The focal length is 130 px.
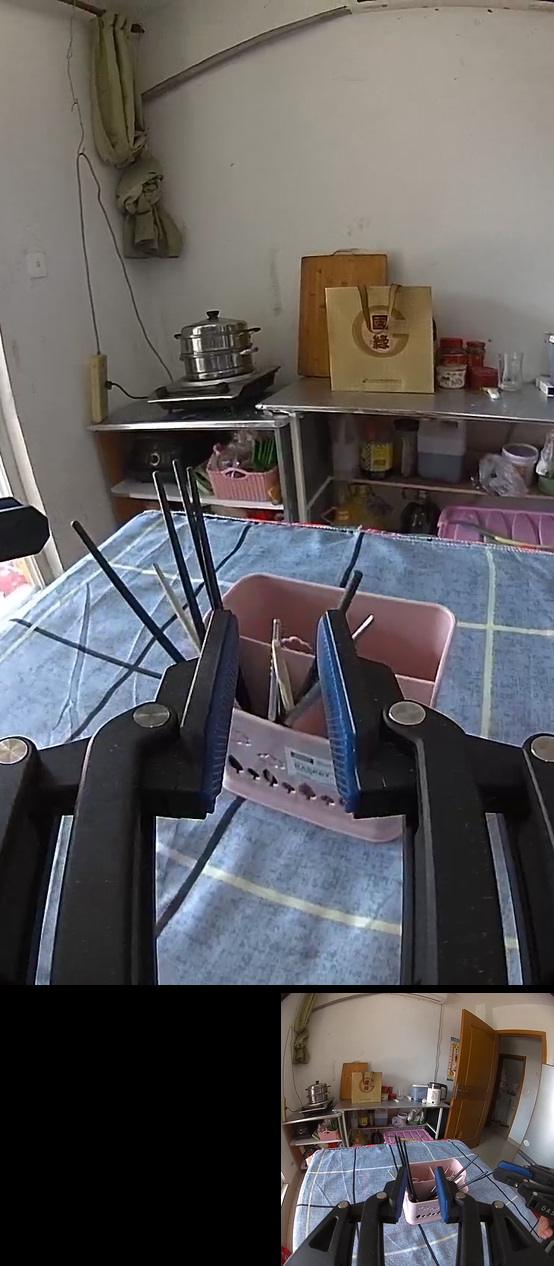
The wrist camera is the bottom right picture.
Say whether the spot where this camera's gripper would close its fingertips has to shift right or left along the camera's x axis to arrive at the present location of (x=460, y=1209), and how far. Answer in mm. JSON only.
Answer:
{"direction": "right", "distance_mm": 25}

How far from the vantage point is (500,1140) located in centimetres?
249.0

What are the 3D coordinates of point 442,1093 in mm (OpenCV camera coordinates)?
(271, -393, 1341)

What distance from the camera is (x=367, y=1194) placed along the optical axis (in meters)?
0.34

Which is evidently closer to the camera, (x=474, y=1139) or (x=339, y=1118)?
(x=339, y=1118)

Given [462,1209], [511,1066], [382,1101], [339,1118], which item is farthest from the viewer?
[511,1066]

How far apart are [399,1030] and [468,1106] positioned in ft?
4.36

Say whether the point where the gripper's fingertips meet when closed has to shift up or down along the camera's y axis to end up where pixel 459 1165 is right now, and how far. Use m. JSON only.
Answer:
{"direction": "down", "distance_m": 0.051}

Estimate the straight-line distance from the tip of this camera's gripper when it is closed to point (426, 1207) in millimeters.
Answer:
181

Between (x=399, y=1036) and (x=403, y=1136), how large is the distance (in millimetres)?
1251

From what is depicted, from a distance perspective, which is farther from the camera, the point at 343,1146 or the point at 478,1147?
the point at 478,1147

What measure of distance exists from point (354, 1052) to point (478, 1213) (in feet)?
5.51

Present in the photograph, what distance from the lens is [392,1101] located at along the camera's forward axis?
1.39 m

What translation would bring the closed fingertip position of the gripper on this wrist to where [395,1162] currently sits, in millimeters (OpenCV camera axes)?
(-89, 88, 368)

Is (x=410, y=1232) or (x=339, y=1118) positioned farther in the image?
(x=339, y=1118)

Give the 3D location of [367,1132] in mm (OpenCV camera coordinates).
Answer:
(-643, 34, 1575)

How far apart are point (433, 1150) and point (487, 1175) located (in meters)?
0.28

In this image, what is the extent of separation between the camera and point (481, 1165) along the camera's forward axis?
51.9cm

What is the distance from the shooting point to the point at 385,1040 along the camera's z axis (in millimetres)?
1255

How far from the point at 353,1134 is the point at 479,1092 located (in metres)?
1.73

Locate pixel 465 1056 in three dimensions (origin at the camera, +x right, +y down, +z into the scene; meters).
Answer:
(0.525, -0.825, 1.210)

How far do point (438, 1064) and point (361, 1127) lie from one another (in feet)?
4.24

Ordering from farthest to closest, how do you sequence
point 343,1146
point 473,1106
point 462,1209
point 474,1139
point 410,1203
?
point 474,1139
point 473,1106
point 343,1146
point 410,1203
point 462,1209

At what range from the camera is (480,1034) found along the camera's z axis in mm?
1151

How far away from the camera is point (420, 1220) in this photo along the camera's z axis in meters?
0.28

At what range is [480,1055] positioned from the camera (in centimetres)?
129.1

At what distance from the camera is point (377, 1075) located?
1177mm
